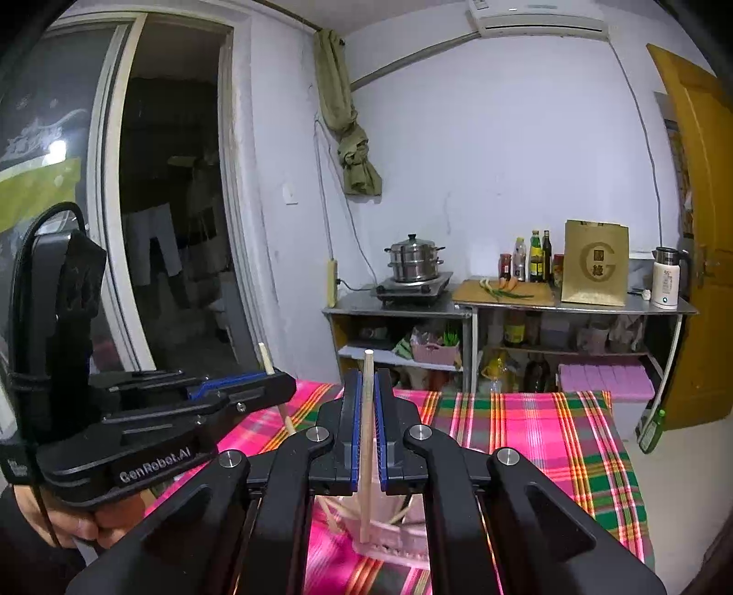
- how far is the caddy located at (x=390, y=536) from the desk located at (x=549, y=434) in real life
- About 0.35 m
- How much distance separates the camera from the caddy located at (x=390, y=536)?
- About 0.22 m
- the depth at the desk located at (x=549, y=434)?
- About 0.39 m
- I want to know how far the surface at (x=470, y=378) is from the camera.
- About 1.20 m
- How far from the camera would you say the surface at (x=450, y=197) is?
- About 1.41 m
